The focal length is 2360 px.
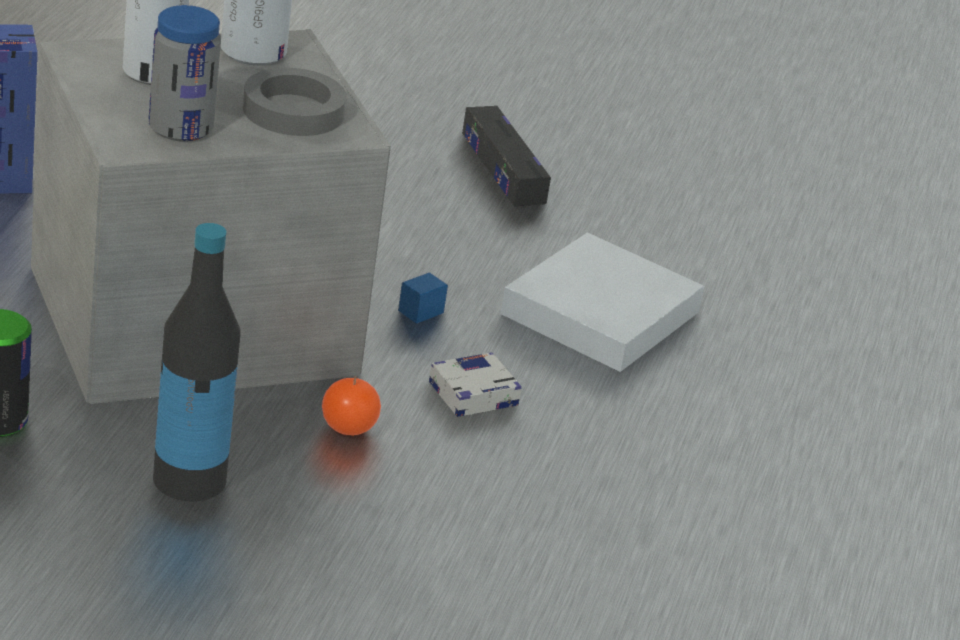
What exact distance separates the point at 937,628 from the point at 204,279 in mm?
823

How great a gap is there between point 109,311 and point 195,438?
7.68 inches

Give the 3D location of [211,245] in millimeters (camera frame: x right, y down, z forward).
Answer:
(-260, -72, 2281)

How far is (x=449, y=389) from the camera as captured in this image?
2.615 metres

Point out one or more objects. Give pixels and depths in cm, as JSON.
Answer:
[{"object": "box", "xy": [506, 156], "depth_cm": 304.9}]

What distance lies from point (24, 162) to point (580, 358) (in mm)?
720

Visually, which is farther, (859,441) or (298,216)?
(859,441)

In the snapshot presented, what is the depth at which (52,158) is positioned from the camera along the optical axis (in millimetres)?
2586

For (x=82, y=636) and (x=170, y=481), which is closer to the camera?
(x=82, y=636)

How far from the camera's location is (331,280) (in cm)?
256.5

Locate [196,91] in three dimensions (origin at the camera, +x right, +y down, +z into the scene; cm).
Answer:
(-29.0, -23.4, 241.4)

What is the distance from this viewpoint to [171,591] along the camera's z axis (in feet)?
7.527

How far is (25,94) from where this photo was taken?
2814mm

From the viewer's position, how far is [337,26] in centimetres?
339.7

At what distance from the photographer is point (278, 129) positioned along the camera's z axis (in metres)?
2.489

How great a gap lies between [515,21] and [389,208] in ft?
2.033

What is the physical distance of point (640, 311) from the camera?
277.4 cm

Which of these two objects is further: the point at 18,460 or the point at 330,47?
the point at 330,47
